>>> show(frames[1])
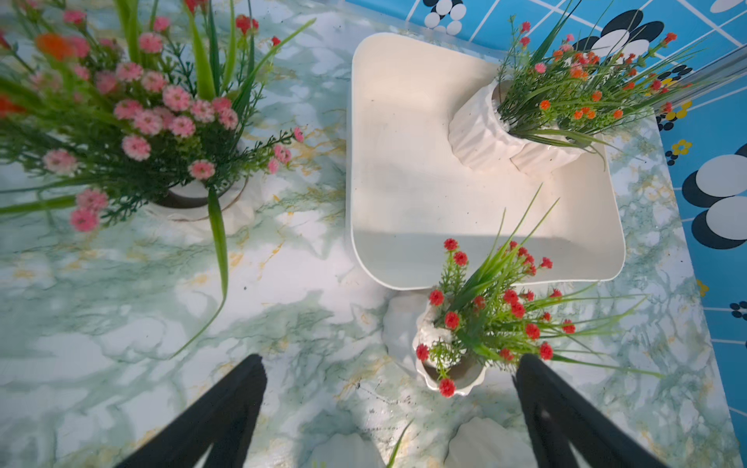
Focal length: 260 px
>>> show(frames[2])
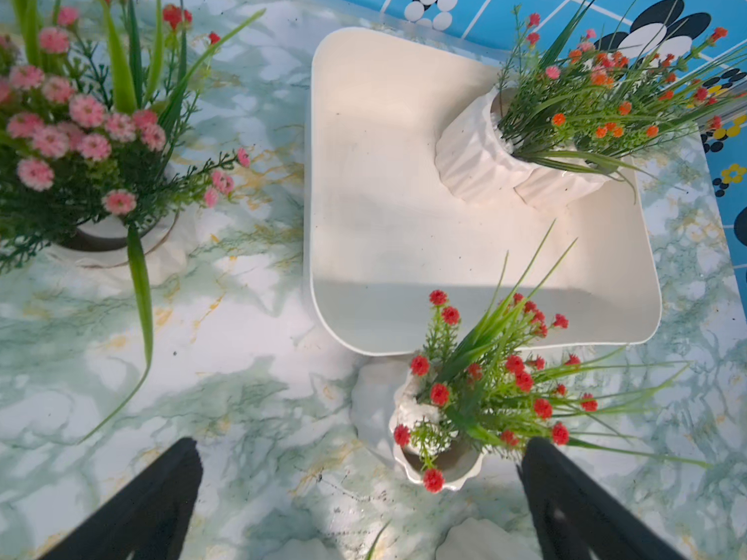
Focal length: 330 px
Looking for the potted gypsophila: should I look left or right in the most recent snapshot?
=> Left
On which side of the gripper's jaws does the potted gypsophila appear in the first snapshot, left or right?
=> Left
